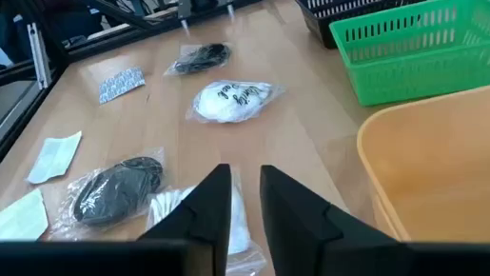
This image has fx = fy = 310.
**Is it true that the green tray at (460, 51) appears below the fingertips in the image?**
No.

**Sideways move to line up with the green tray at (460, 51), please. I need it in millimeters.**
Measured sideways from the fingers, the position of the green tray at (460, 51) is 199 mm right.

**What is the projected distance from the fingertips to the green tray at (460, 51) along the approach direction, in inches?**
The approach depth from the fingertips to the green tray at (460, 51) is about 6.9 in.

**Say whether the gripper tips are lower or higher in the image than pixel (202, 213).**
In the image, the gripper tips appear higher than pixel (202, 213).

